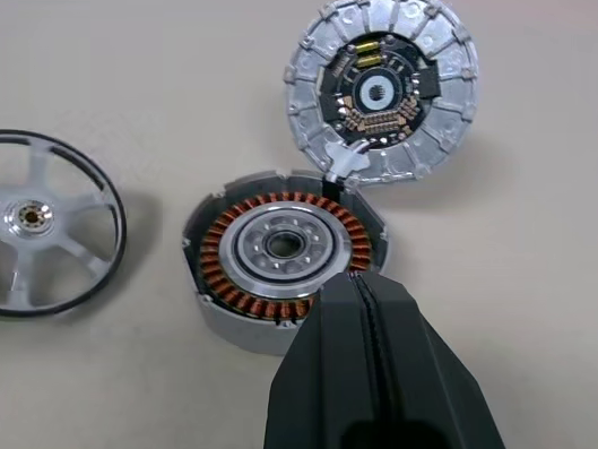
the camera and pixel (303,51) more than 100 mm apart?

yes

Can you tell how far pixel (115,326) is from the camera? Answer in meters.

Estimated at 0.197 m.

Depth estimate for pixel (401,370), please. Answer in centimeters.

About 6.3 cm from the camera.

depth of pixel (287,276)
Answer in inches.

About 7.4 in from the camera.

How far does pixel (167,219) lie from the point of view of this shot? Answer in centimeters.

It's 24.1 cm away.

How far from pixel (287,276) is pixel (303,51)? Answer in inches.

roughly 4.3 in

